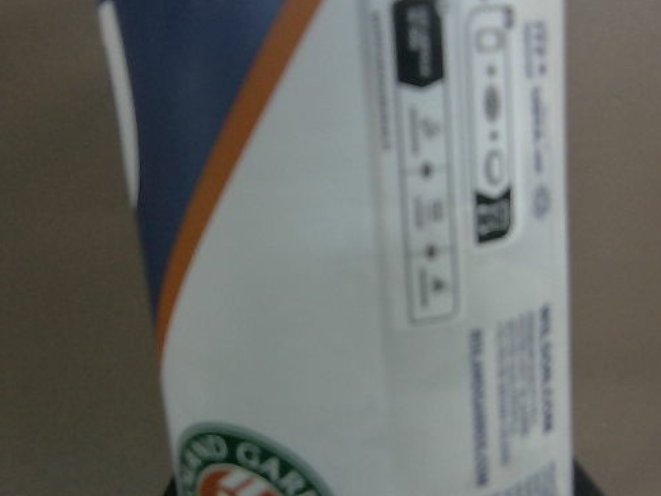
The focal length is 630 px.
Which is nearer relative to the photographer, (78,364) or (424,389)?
(424,389)

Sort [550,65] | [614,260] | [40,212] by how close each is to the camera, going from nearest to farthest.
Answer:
[550,65]
[40,212]
[614,260]

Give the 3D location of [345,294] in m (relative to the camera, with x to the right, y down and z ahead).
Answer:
(0.002, 0.006, 0.084)

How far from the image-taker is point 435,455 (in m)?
0.091

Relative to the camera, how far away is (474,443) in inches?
3.70

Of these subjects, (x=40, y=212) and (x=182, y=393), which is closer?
(x=182, y=393)

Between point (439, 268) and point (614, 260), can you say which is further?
point (614, 260)

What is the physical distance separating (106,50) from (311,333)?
0.308 ft

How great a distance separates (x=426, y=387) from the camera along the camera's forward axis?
3.49 inches

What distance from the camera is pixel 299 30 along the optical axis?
0.077 meters

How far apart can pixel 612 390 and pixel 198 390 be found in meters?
0.139

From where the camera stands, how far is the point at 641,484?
0.631 feet

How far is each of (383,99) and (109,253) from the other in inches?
3.82

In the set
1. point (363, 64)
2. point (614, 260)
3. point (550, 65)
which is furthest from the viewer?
point (614, 260)

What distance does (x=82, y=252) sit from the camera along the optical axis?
0.497ft

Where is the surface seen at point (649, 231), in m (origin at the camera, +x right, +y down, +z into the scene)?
(0.090, -0.005, 0.179)

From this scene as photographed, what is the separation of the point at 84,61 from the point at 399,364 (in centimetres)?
10.6

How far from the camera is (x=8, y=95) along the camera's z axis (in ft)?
0.469

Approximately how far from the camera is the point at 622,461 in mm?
190

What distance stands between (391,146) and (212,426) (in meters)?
0.048

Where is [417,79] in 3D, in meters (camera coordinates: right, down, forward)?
(0.011, -0.021, 0.080)

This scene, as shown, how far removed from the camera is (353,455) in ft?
0.292

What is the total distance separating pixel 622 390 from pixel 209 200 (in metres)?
0.152
